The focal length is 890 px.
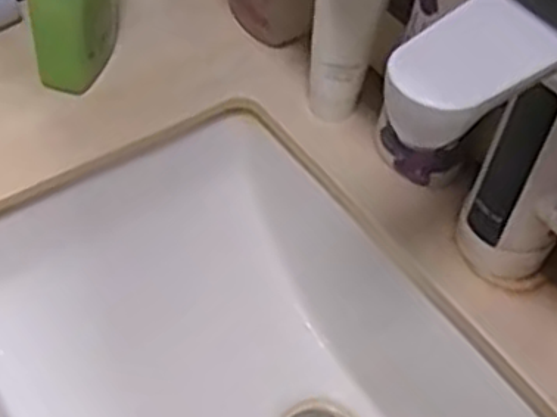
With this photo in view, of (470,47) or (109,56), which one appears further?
(109,56)

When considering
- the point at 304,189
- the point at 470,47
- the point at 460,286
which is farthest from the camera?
the point at 304,189

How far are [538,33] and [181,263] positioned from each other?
1.308ft

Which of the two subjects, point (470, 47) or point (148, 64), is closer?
point (470, 47)

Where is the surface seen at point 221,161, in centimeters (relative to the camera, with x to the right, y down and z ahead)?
(-4.7, -3.9, 72.8)

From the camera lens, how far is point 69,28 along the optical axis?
2.218ft

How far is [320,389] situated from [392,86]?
418 mm

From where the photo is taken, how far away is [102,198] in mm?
697

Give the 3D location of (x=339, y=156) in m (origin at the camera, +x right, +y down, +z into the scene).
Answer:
(0.046, -0.041, 0.703)

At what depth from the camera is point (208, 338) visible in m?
0.76

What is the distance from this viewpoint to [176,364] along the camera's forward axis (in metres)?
0.75

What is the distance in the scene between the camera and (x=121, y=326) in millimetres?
730

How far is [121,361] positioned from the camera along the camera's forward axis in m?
0.73

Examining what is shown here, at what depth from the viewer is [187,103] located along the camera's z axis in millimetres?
688

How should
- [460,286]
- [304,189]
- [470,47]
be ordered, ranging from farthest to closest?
[304,189], [460,286], [470,47]

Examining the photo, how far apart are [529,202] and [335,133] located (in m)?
0.17

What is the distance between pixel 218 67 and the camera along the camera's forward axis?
27.39 inches

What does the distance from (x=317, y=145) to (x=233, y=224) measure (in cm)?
10.0

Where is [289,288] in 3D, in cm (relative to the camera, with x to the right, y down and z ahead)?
(0.8, 6.6, 75.7)

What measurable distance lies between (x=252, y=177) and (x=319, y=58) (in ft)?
0.39

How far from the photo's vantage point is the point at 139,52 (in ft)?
2.41

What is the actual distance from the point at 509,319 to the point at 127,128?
12.04 inches
